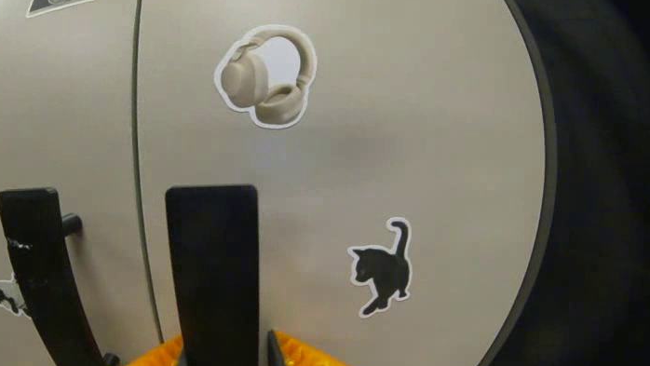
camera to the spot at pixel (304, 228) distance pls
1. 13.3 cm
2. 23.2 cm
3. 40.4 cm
1
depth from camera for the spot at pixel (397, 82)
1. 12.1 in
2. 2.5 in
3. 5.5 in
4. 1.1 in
3
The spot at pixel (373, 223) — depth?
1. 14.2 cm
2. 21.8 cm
1
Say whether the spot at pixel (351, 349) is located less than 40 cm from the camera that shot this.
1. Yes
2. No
1
